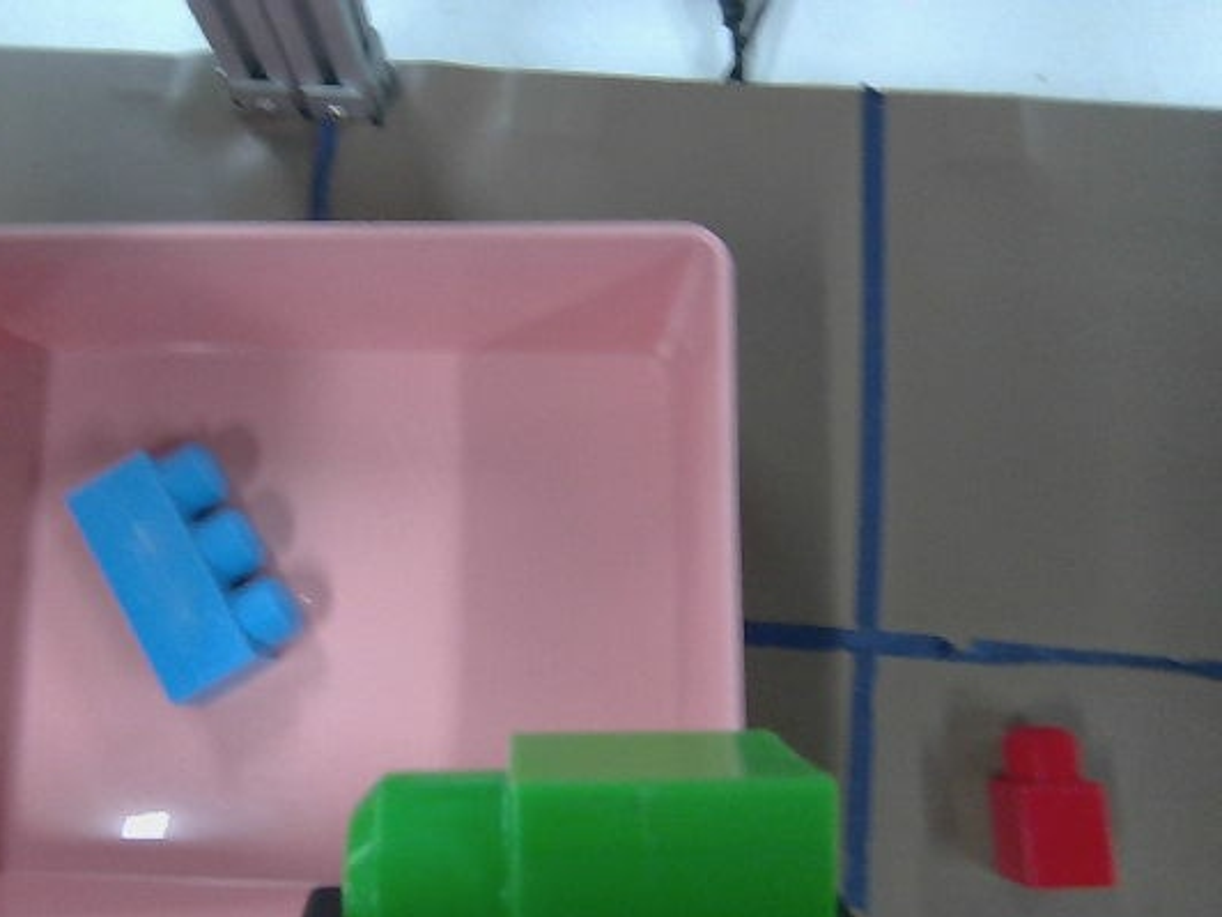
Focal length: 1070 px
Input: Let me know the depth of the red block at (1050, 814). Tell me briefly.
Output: Around 38.9 cm.
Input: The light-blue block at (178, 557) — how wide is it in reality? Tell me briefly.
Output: About 5.9 cm, judging by the image.
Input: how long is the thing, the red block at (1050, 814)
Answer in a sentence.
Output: It's about 5.8 cm long.
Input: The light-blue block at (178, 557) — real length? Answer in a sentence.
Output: My estimate is 9.8 cm.
